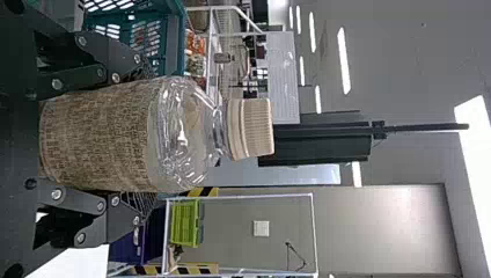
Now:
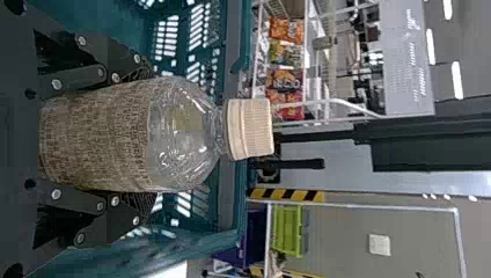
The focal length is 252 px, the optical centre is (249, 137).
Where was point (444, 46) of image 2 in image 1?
[309, 73]
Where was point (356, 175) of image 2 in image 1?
[244, 172]
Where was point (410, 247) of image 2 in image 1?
[283, 226]
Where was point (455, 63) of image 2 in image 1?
[317, 86]
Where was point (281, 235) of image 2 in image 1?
[179, 229]
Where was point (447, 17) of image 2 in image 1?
[312, 51]
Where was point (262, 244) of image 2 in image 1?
[160, 240]
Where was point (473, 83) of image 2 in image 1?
[327, 103]
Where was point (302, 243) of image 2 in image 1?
[198, 234]
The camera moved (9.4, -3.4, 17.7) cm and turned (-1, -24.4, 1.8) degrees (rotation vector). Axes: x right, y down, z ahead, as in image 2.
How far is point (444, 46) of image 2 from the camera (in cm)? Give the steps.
In image 1: (309, 73)
Lens distortion: small
With the camera's turn undone = (309, 73) rotated by (1, 24.4, -1.8) degrees = (442, 49)
Shift in y = 49 - 46 = 3 px, too small to triangulate
Depth by eye: about 573.5 cm
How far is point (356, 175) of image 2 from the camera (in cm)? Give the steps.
In image 1: (244, 172)
Lens distortion: small
With the camera's turn undone = (244, 172) rotated by (1, 24.4, -1.8) degrees = (358, 169)
Shift in y = 169 - 175 = -6 px, too small to triangulate
Depth by eye: about 191.7 cm
